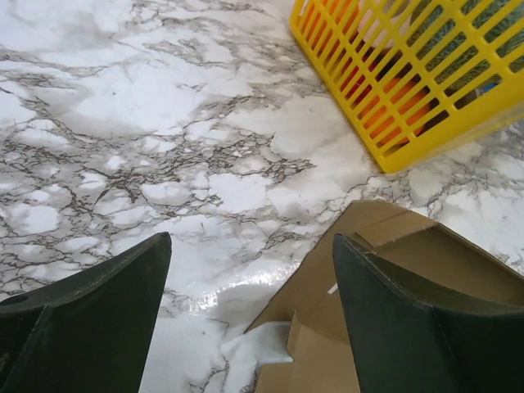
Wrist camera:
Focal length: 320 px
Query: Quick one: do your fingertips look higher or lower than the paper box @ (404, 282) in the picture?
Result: higher
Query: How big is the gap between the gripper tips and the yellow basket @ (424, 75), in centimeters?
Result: 26
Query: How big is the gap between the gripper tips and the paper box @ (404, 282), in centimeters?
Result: 8
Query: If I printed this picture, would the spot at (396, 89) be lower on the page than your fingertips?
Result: no
